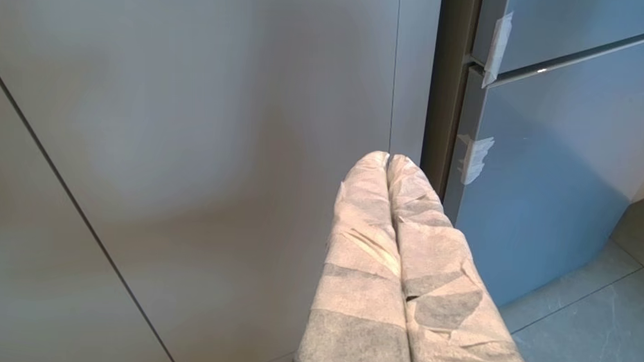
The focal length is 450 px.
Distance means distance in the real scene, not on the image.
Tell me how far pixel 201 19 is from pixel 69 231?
33.1cm

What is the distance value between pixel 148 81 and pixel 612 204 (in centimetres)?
108.5

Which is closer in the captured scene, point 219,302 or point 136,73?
point 136,73

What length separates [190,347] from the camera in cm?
89.9

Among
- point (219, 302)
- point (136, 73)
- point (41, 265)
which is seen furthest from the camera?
point (219, 302)

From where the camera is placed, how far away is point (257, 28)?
0.54 m

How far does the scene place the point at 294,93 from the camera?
619 mm

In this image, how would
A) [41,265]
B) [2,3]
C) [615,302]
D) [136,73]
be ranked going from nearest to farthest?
[2,3], [136,73], [41,265], [615,302]

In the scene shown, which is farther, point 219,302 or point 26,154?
point 219,302

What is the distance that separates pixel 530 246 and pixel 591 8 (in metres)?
0.58

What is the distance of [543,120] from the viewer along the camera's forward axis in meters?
0.75

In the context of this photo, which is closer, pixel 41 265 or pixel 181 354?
pixel 41 265

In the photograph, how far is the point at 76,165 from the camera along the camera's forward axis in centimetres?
56.0

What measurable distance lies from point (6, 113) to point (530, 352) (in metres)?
1.20

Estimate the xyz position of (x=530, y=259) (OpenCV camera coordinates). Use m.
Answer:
(0.512, 0.191, 1.102)

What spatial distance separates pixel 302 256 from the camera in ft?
2.82

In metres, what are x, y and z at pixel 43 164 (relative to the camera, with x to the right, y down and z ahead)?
(-0.319, -0.019, 0.542)

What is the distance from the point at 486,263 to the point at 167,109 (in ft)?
2.48

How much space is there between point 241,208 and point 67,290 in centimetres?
27.2

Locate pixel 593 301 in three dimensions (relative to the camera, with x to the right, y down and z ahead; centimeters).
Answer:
(76.1, 33.7, 124.3)

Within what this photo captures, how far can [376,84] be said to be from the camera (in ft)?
2.19

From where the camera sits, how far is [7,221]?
0.57m

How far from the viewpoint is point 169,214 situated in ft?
2.18
